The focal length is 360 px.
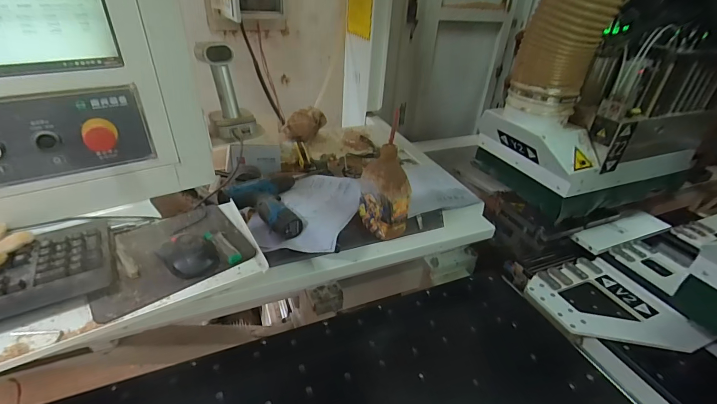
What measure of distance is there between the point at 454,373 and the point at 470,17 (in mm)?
1500

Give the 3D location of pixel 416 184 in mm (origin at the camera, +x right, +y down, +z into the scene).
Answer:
(151, -47, 949)

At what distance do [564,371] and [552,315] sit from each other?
0.434 feet

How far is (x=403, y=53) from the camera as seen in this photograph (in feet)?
5.24

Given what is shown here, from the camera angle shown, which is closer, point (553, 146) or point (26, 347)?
point (26, 347)

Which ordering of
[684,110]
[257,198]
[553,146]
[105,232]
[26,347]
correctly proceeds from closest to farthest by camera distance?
[26,347] < [105,232] < [257,198] < [553,146] < [684,110]

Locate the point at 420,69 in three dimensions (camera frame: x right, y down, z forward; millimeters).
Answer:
(283, -601, 1654)

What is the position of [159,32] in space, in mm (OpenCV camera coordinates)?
(-294, -251, 538)

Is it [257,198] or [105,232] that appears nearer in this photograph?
[105,232]

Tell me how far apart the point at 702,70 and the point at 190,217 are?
4.041 ft

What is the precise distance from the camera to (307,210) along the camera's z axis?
772mm

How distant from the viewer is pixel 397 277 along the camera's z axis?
1.22 meters

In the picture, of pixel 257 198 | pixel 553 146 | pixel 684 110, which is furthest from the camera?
pixel 684 110

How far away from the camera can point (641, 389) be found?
0.68 metres

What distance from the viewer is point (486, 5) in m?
1.59

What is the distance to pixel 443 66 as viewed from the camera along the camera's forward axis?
2039 millimetres

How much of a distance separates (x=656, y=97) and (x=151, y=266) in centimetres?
113.0

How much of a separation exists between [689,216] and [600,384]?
2.179 feet

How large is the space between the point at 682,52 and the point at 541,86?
1.105 feet

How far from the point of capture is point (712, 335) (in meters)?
0.69

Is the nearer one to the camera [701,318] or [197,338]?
[701,318]

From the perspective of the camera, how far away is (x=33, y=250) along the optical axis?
1.699ft

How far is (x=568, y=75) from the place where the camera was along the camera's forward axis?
854 millimetres
